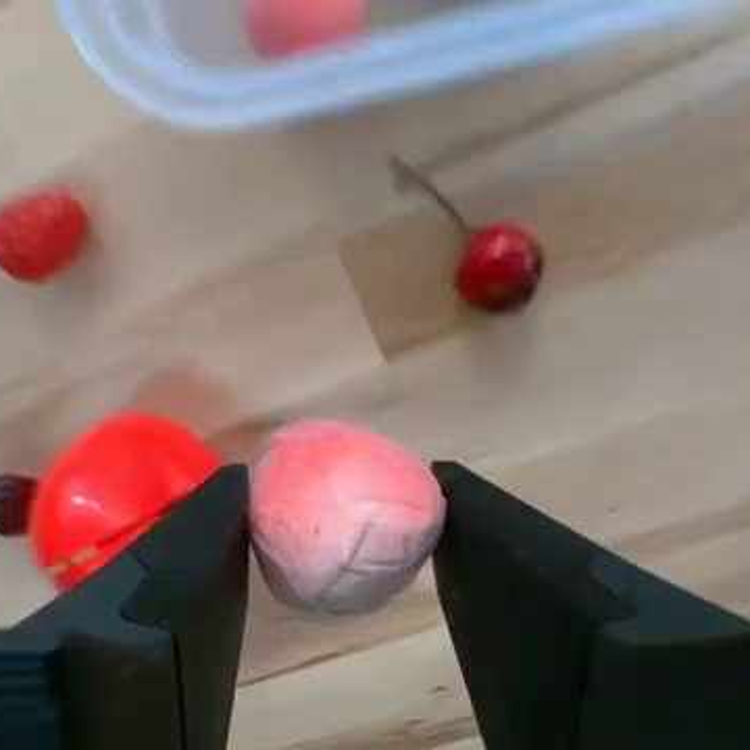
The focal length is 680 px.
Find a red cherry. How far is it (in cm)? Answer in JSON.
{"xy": [501, 265], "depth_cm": 16.9}
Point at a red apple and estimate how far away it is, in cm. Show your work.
Position in the image: (111, 494)
Opposite edges: (32, 549), (180, 425)
Size in pixels = √((180 − 32)² + (549 − 425)²) = 193 px
Physical size ≈ 4.9 cm
Distance = focal length × physical size / size in pixels = 680 × 4.9 / 193 = 17.3 cm
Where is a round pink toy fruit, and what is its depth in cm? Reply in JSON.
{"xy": [346, 517], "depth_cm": 8.9}
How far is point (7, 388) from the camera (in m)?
0.21
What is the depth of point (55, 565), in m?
0.17
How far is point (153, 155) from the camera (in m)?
0.19
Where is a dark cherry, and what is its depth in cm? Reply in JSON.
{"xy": [7, 503], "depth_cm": 20.3}
